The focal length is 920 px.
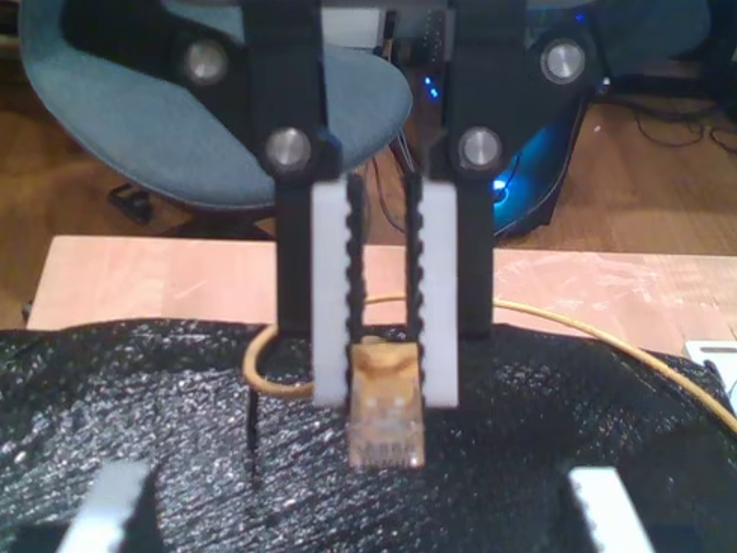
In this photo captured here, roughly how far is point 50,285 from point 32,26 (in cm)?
73.4

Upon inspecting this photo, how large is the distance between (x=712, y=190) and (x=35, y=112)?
1.71 metres

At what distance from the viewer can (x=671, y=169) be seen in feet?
7.75

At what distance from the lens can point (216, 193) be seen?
1.31 m

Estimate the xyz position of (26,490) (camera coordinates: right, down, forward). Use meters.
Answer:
(-0.178, 0.111, 0.488)

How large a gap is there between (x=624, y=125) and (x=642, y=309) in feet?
6.03

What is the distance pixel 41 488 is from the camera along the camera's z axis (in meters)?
0.49

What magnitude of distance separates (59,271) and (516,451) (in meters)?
0.38

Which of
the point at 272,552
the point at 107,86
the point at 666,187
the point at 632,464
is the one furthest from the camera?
the point at 666,187

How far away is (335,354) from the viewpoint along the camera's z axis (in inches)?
6.78

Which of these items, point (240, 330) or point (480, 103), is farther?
point (240, 330)

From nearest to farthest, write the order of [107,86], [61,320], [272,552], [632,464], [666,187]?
1. [272,552]
2. [632,464]
3. [61,320]
4. [107,86]
5. [666,187]

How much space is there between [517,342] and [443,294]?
44.8cm

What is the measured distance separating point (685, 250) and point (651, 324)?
1.45 meters

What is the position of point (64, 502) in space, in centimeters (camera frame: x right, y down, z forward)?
(-15.8, 11.7, 48.5)

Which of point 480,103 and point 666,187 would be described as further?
point 666,187

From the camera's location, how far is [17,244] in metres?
1.96

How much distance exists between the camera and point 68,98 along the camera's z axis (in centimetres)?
140.1

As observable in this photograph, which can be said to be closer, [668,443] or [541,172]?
[668,443]

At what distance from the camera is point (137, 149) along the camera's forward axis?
133.6 cm

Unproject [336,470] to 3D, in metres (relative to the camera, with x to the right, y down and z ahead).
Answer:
(-0.018, 0.109, 0.517)

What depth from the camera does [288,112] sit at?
162mm

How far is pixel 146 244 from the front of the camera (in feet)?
2.47
